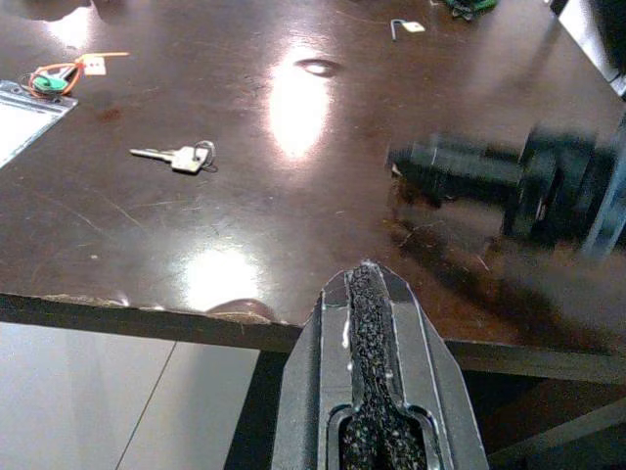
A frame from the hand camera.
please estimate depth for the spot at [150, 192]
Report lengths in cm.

Somewhere near 25.2 cm.

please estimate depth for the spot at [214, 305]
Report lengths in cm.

Somewhere near 20.5 cm.

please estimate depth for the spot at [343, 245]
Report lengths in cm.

Somewhere near 24.1 cm.

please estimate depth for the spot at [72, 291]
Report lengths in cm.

Somewhere near 20.2 cm.

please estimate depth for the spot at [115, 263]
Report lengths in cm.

Somewhere near 21.5 cm.

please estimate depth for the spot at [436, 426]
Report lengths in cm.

Somewhere near 6.3 cm.

